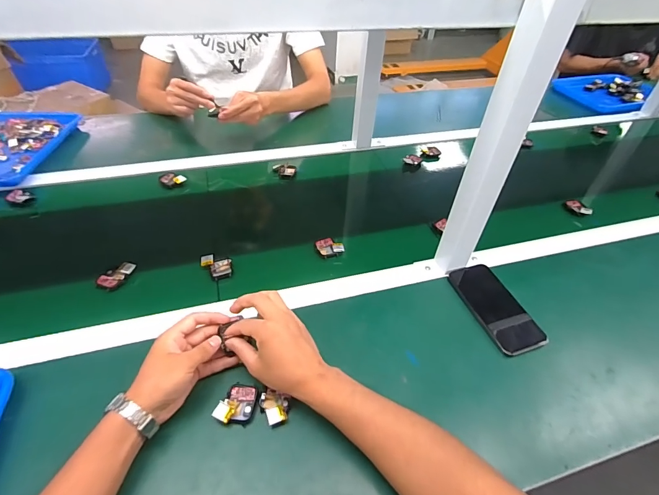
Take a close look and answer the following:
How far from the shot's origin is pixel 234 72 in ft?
3.369

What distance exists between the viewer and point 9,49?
1992 mm

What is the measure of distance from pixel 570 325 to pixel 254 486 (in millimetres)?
479

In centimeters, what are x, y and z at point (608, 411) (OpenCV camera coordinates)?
(34.8, 20.4, 45.1)

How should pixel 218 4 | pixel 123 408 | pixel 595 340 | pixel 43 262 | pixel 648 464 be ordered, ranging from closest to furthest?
pixel 218 4 < pixel 123 408 < pixel 595 340 < pixel 648 464 < pixel 43 262

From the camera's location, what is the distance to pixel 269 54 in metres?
1.002

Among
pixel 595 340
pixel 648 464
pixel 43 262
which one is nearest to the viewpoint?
pixel 595 340

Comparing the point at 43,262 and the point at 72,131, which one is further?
the point at 43,262

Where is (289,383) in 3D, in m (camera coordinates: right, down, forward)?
(-0.044, 0.150, 0.398)

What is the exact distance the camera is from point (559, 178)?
4.880ft

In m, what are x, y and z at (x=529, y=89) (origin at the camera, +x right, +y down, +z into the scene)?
(0.224, -0.177, 0.403)

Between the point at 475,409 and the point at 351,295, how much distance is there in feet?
0.731

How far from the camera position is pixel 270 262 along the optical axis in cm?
61.2

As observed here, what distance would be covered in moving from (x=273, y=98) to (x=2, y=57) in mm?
2067

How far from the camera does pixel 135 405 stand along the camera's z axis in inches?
14.76

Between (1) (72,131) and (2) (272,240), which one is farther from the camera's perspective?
(2) (272,240)

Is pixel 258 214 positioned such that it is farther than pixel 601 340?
Yes

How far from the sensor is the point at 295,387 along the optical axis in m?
0.397

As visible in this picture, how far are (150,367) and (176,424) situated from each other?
3.17 inches

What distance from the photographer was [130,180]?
739mm

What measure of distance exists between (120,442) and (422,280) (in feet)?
1.462

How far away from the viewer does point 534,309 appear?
56.0 cm

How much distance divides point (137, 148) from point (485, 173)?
818 mm
